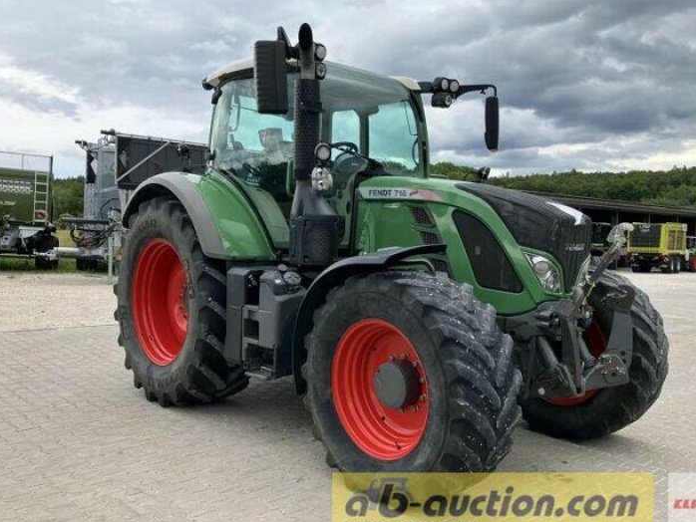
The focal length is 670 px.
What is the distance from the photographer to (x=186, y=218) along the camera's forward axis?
17.0ft

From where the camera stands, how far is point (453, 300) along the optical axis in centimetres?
333

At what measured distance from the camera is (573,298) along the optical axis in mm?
3936

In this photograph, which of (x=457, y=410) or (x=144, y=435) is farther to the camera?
(x=144, y=435)

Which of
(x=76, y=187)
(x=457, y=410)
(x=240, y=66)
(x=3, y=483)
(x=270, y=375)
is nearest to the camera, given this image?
(x=457, y=410)

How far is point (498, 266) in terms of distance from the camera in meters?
3.94

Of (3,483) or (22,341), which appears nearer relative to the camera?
(3,483)

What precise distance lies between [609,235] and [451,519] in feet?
6.72

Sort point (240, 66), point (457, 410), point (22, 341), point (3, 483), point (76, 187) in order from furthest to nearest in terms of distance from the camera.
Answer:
point (76, 187) → point (22, 341) → point (240, 66) → point (3, 483) → point (457, 410)

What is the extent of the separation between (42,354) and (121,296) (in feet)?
6.70

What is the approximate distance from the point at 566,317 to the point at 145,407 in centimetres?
332

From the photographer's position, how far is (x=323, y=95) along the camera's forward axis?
4.79 m

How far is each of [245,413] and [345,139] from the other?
221 cm

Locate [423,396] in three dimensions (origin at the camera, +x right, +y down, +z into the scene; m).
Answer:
(0.40, 0.73, 3.59)

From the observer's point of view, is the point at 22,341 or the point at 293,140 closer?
the point at 293,140

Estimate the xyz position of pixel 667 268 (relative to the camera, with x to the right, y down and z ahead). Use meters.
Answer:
(16.25, 0.38, 33.82)

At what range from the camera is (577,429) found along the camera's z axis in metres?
4.65

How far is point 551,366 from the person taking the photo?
3727 mm

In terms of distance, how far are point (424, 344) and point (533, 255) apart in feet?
3.38

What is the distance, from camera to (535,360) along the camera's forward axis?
3.84m

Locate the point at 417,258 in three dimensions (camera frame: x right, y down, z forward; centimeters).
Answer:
(41, -1, 391)

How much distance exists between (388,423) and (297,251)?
4.44ft

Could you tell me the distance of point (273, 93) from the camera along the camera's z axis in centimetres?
384
